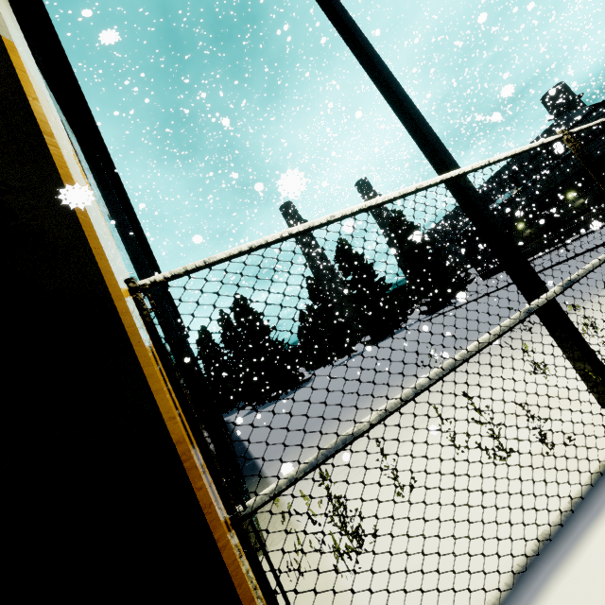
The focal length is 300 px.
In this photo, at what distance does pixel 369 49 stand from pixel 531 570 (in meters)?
5.61

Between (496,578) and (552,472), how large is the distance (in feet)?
3.95

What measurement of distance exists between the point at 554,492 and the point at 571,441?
0.78 meters

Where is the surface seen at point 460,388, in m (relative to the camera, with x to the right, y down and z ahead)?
(3.48, 1.90, 6.65)

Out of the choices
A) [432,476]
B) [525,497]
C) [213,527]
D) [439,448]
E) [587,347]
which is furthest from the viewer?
[439,448]

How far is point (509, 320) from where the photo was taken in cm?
277

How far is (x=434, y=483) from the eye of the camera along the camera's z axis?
11.7 feet

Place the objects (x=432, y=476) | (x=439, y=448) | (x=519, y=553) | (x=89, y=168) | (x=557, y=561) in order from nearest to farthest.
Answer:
(x=557, y=561) → (x=519, y=553) → (x=432, y=476) → (x=439, y=448) → (x=89, y=168)

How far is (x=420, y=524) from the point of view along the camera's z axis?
306 cm

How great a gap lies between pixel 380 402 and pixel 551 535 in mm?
7129

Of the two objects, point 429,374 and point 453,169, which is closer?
point 429,374

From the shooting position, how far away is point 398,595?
2.42 metres

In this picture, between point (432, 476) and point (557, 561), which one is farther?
point (432, 476)

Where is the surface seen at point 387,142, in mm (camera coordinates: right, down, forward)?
(2972, -5628, 10625)

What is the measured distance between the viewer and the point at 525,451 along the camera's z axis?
327cm

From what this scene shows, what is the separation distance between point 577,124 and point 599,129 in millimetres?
3748

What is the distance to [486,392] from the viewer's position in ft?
17.4

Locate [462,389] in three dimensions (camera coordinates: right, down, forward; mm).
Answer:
(3460, 1888, 6531)

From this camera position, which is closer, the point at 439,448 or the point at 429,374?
the point at 429,374

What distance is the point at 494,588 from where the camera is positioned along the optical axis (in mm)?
2082

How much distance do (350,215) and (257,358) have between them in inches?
1512

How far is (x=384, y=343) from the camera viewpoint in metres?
30.8

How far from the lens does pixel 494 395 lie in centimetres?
500
